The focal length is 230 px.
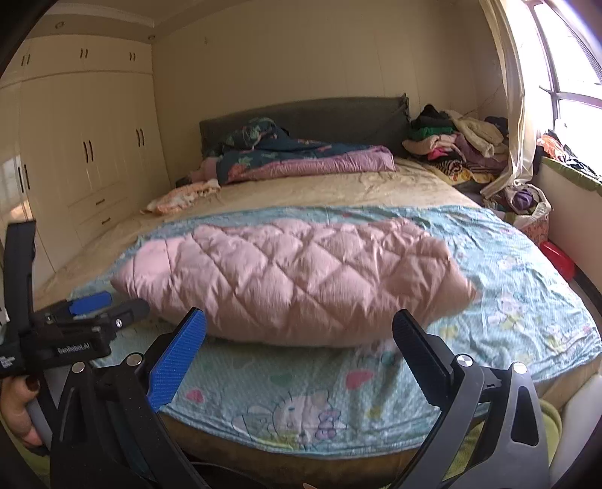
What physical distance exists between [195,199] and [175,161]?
1786mm

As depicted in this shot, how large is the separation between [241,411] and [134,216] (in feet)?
4.868

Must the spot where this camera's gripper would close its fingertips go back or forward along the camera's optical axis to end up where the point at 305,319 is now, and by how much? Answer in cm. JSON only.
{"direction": "forward", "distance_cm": 13.1}

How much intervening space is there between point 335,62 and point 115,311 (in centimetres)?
266.6

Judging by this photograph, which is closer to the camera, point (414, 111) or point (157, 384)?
point (157, 384)

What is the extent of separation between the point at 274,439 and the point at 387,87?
8.855 ft

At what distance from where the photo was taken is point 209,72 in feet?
6.524

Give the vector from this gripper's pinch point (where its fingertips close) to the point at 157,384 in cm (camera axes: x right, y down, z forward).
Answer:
(-5.4, 1.5, -6.6)

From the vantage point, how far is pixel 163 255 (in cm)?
39.2

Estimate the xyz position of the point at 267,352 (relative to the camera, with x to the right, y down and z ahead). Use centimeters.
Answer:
(-4.6, 15.1, 30.7)

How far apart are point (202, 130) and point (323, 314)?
2581 mm

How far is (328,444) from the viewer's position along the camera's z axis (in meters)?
0.190

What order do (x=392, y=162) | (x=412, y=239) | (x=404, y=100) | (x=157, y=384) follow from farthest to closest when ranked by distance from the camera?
(x=404, y=100)
(x=392, y=162)
(x=412, y=239)
(x=157, y=384)

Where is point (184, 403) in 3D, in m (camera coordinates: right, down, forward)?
(-0.163, 0.222, 0.243)

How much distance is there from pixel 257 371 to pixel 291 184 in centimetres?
112.3

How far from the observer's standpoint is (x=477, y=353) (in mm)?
229

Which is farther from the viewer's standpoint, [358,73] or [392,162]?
[358,73]

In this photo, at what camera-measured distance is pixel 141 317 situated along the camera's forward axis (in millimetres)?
154

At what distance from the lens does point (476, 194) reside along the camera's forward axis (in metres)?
1.385

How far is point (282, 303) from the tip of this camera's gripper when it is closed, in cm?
14.9

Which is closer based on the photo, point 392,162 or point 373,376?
point 373,376

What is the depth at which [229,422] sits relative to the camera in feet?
0.727

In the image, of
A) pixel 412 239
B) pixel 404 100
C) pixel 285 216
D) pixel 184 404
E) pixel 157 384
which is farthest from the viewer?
pixel 404 100

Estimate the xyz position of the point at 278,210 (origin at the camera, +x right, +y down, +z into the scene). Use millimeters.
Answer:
(-78, -134, 842)

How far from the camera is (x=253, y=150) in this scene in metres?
1.642

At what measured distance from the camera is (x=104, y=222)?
1697 mm

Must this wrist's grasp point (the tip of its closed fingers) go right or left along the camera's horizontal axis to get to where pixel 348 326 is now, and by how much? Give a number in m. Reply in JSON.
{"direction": "right", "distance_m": 0.056}
